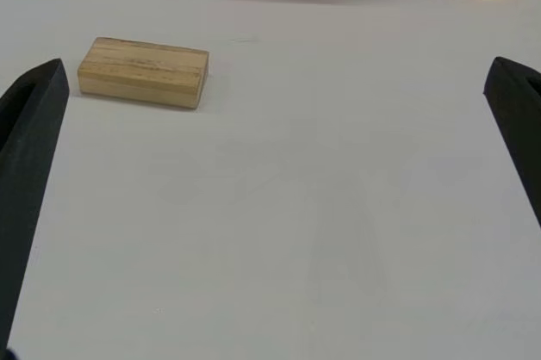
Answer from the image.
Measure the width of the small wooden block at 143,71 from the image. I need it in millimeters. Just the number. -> 31
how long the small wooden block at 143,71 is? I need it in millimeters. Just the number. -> 63
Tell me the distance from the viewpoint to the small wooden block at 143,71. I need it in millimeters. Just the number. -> 273
